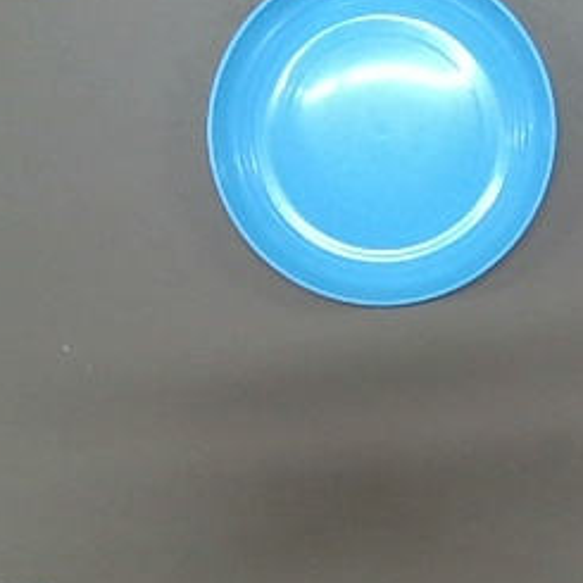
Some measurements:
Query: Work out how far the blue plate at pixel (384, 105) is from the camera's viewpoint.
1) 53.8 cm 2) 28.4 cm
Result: 1
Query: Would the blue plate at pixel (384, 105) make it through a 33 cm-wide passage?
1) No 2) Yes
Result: 2
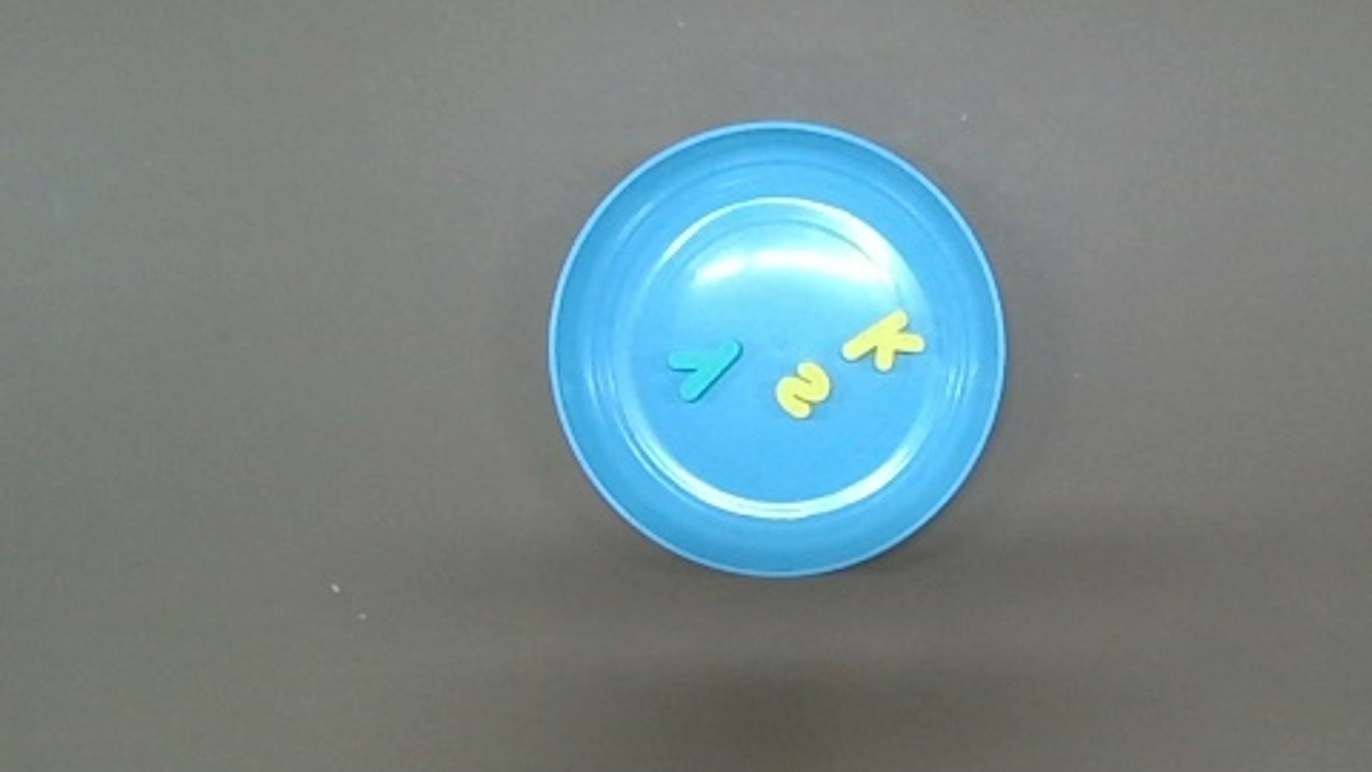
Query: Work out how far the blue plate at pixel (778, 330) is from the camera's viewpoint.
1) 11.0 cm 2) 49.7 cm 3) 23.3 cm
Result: 2
